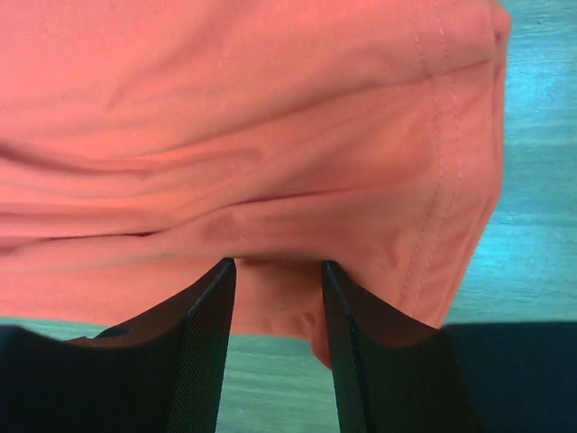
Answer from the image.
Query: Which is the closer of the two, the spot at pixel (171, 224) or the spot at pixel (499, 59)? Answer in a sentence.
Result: The spot at pixel (499, 59) is closest.
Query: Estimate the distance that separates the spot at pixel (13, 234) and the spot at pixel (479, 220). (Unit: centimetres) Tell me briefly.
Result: Straight line: 22.1 centimetres.
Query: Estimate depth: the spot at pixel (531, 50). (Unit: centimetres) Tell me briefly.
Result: Roughly 11.2 centimetres.
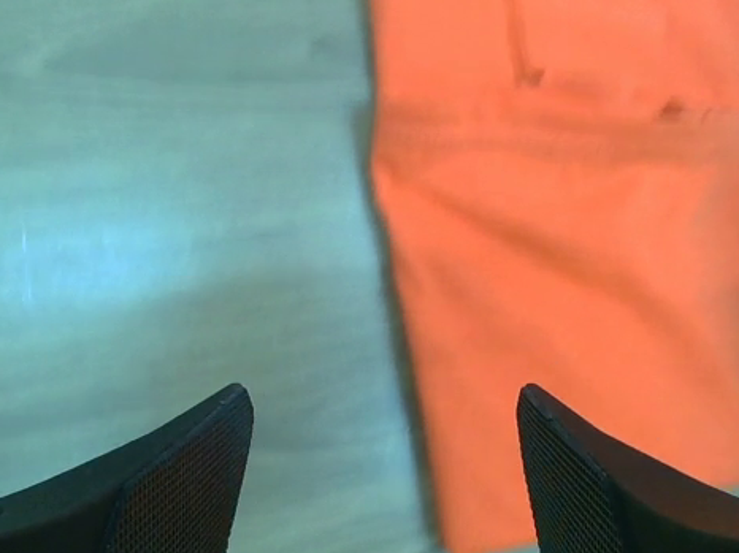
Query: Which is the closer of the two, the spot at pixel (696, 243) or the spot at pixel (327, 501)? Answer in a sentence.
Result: The spot at pixel (327, 501) is closest.
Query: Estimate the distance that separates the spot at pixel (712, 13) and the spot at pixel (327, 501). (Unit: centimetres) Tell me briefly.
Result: Straight line: 28.2 centimetres.
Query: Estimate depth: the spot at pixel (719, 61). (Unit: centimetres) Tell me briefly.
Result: Roughly 28.9 centimetres.
